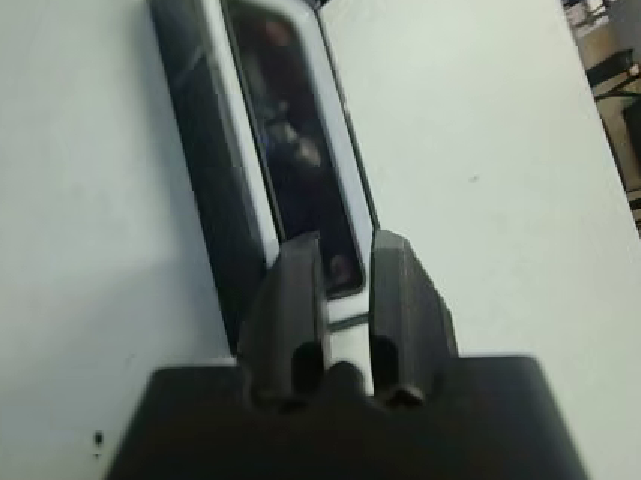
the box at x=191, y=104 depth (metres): 0.12
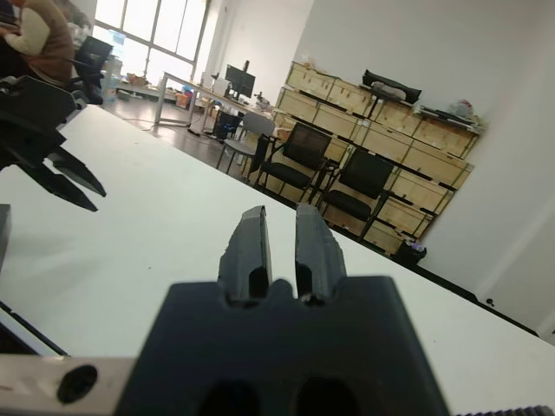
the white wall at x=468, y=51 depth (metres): 2.66
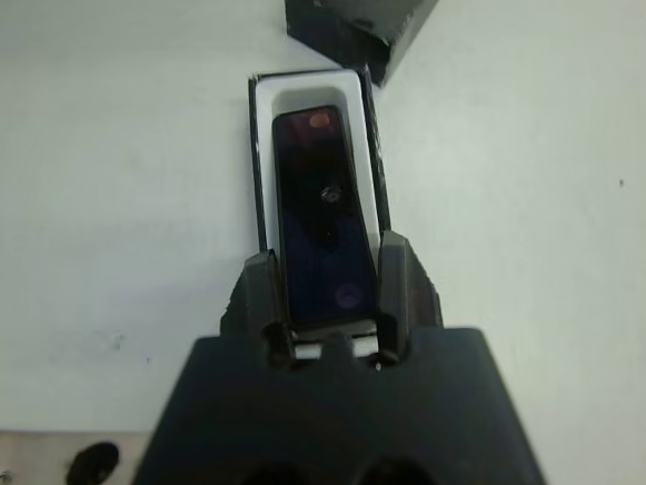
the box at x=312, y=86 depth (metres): 0.14
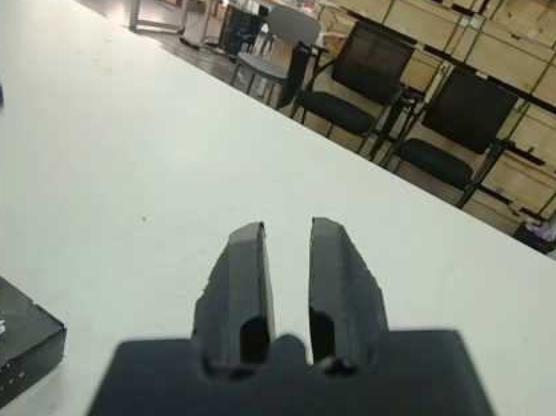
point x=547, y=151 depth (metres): 2.57
